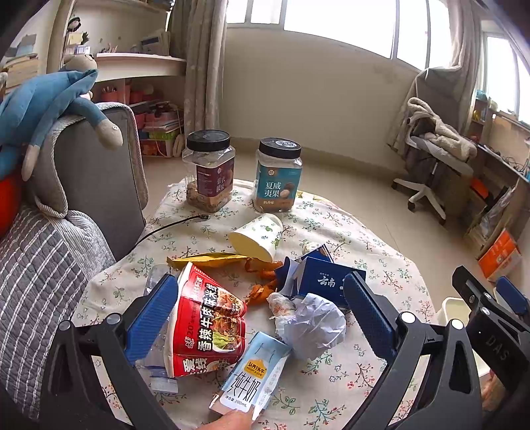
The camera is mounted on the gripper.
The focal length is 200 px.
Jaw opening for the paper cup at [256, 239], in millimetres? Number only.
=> 76
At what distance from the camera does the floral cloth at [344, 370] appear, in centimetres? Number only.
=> 20.9
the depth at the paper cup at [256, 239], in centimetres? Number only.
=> 33.6
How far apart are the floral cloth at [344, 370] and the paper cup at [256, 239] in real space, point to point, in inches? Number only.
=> 9.9
